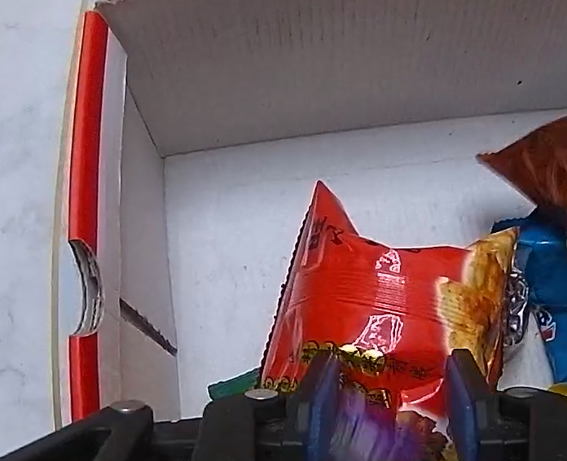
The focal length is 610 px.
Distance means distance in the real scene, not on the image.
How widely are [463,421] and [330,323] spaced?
0.08 meters

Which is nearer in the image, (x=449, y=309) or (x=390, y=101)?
(x=449, y=309)

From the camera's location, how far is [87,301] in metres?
0.18

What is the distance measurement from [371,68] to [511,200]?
0.307 feet

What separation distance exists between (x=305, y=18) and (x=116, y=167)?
9.3cm

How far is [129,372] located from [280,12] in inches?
5.59

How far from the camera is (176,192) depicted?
29.5cm

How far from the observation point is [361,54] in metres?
0.25

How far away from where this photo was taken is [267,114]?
0.28 meters

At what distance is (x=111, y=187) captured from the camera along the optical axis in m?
0.19

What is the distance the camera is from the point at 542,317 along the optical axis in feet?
0.81

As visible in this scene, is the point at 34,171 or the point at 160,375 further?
the point at 34,171

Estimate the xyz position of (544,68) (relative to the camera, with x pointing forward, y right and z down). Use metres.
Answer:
(0.267, 0.124, -0.079)

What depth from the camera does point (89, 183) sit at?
0.597ft

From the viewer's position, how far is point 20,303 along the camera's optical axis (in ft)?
0.92

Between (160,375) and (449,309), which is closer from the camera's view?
(449,309)

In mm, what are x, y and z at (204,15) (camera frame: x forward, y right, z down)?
(223, -32, -81)

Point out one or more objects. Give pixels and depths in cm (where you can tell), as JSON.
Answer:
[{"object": "small purple packet", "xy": [371, 443]}, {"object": "open cardboard box", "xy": [415, 19], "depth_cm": 23.4}]
